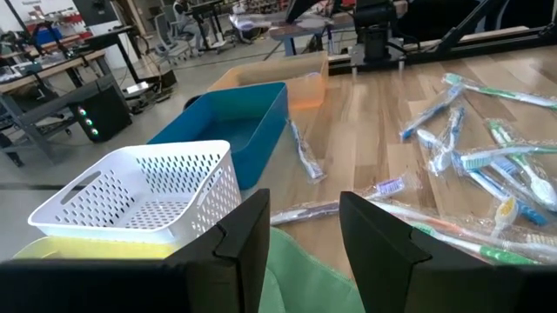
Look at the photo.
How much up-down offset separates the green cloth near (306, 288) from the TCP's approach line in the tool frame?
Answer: Nudge it 5.6 inches down.
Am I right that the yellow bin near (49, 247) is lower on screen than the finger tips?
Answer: Yes.
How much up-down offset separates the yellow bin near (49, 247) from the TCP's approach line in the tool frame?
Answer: Nudge it 5.1 inches down.
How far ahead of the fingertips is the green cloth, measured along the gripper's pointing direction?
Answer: About 4.0 inches.
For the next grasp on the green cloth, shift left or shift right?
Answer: Right, no doubt.
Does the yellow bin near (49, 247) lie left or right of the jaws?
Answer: That's left.
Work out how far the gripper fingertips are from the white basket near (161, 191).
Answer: 14.3 inches, roughly.
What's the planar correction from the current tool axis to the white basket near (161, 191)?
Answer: Shift 7.4 inches left and 5.3 inches down.
